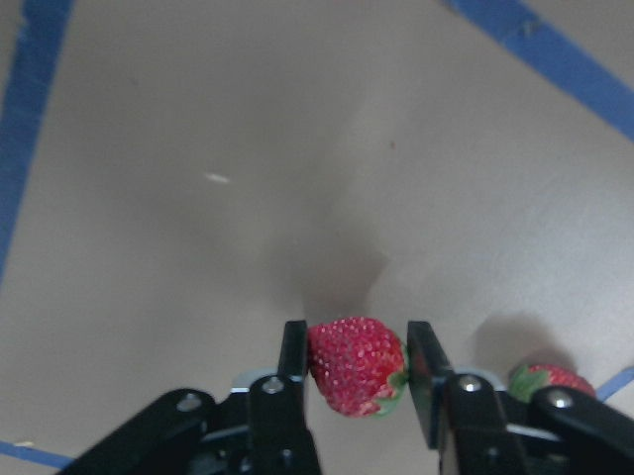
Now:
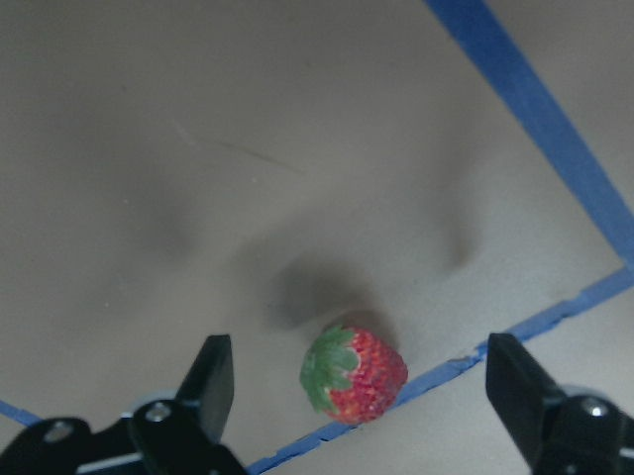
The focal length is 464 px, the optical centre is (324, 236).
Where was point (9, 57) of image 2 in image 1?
[244, 238]
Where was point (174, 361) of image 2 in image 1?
[380, 428]
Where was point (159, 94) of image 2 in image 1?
[365, 232]
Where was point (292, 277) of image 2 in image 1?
[480, 338]
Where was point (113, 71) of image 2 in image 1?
[327, 226]
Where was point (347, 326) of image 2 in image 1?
[533, 364]
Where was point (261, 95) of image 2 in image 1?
[448, 211]
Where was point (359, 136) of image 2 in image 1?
[531, 219]
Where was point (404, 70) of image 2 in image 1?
[566, 162]
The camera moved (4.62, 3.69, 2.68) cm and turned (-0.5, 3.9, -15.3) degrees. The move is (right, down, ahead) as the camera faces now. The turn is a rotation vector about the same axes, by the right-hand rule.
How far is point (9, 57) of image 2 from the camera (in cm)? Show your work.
Match in image 1: (244, 238)
Lens distortion: small
Without the rotation = (244, 238) rotated by (0.5, -3.9, 15.3) degrees = (214, 208)
Shift in x = 214 - 9 = 205 px
Pixels from centre = 214 - 324 = -110 px
Depth = (focal length · move right - pixels from centre · move ahead) / shift = (464 · 4.62 - (-110) · 2.68) / 205 = (2143.68 - (-294.8)) / 205 = 2438.48 / 205 = 11.9 cm
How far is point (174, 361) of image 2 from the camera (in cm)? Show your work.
Match in image 1: (380, 428)
Lens distortion: small
Without the rotation = (380, 428) rotated by (0.5, -3.9, 15.3) degrees = (297, 427)
Shift in x = 297 - 174 = 123 px
Pixels from centre = 297 - 324 = -27 px
Depth = (focal length · move right - pixels from centre · move ahead) / shift = (464 · 4.62 - (-27) · 2.68) / 123 = (2143.68 - (-72.36)) / 123 = 2216.04 / 123 = 18.0 cm
